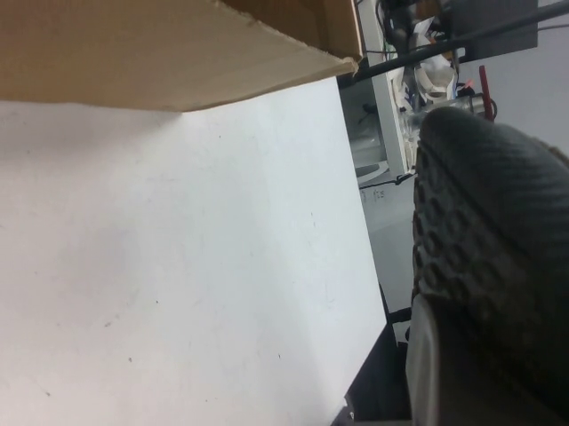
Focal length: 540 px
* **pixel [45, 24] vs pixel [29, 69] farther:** pixel [29, 69]
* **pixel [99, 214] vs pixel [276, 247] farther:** pixel [276, 247]
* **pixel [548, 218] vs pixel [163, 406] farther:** pixel [163, 406]
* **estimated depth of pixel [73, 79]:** 22 cm
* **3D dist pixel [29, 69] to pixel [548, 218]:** 18 cm
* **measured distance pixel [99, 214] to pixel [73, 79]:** 8 cm
